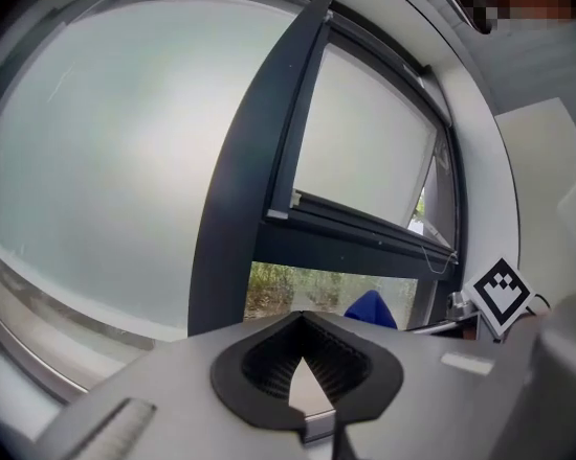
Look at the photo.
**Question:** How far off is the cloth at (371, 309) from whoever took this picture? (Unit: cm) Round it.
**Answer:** 16cm

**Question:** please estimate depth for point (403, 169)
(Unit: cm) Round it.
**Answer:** 66cm

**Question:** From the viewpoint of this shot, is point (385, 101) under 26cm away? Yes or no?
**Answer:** no

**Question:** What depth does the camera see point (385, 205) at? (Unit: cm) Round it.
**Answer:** 66cm

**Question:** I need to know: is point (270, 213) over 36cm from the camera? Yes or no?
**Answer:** no

